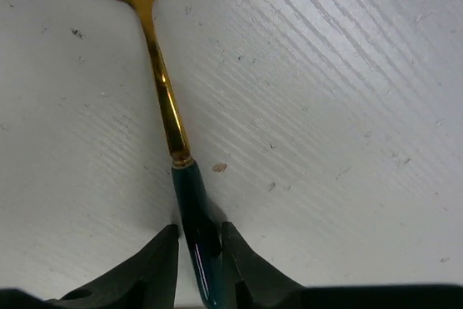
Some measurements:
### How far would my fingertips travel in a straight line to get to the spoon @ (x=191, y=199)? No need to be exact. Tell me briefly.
The separation between the fingertips and the spoon @ (x=191, y=199) measures 2 cm.

